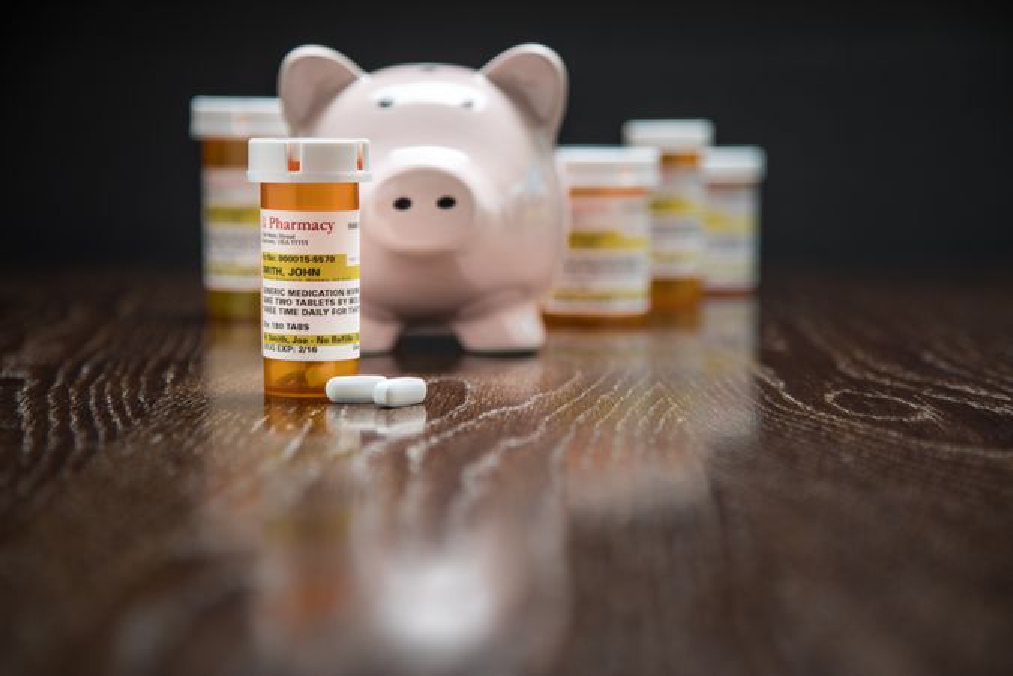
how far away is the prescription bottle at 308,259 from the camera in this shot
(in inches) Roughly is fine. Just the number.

25

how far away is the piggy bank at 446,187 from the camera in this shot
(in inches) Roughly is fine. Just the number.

28

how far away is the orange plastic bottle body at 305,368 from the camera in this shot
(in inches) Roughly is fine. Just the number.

26

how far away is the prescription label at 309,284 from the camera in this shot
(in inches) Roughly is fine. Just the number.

25

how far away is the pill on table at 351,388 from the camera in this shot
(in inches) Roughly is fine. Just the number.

26

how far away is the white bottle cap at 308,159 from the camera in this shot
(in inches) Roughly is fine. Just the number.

25

